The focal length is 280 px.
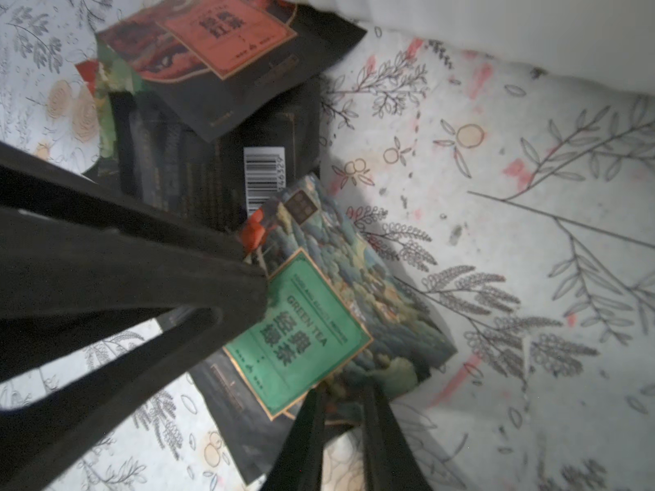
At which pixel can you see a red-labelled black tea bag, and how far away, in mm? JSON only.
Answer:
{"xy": [226, 38], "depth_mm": 116}

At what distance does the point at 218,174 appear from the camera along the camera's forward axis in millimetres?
112

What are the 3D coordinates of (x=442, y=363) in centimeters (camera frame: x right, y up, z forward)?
(3.8, -3.6, 8.8)

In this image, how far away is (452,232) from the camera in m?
0.093

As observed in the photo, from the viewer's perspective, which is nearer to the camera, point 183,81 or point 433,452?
point 433,452

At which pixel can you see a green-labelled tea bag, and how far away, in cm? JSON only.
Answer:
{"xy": [307, 336], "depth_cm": 9.8}

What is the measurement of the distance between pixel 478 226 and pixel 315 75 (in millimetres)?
83

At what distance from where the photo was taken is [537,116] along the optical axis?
8.5cm

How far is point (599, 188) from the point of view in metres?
0.077

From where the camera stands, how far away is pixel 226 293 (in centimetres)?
8.4

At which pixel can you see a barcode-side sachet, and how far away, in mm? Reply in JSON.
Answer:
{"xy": [217, 170], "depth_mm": 112}

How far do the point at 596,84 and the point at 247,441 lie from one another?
163 millimetres

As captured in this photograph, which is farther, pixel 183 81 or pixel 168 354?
pixel 183 81

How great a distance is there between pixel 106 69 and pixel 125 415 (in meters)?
0.139

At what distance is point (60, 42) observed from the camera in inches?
8.41

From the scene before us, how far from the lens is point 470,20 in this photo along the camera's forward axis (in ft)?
0.251

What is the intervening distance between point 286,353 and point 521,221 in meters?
0.089

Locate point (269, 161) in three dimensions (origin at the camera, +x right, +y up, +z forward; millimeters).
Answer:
(-22, 31, 110)

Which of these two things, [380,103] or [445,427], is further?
[380,103]

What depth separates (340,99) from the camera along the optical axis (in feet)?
0.376
